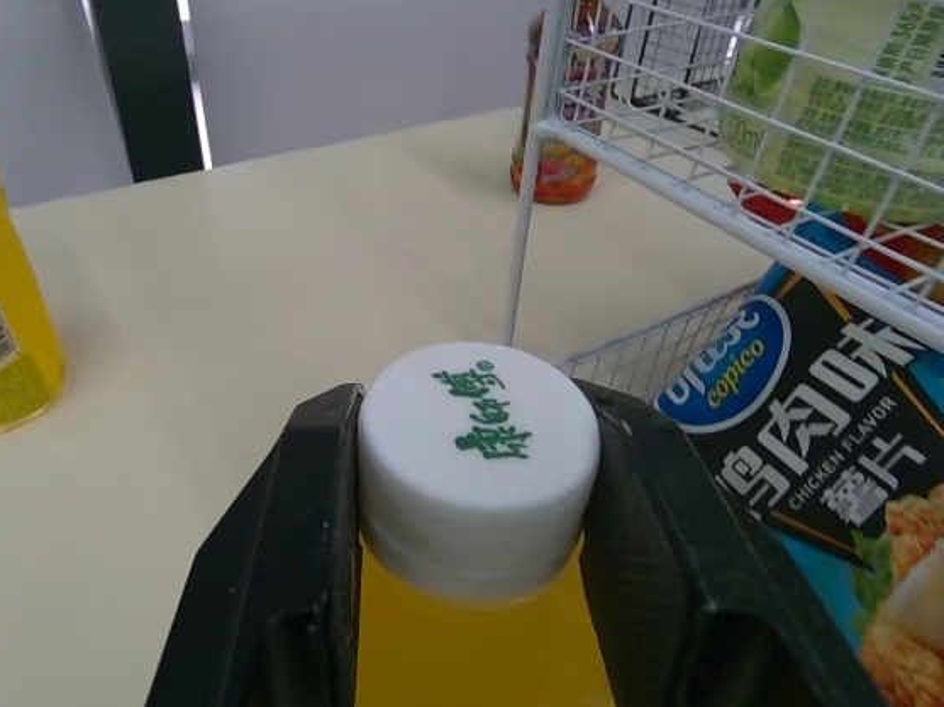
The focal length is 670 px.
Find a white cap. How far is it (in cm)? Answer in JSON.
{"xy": [478, 443], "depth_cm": 8.0}
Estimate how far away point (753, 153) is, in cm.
15.0
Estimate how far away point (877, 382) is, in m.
0.177
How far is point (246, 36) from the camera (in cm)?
64.1
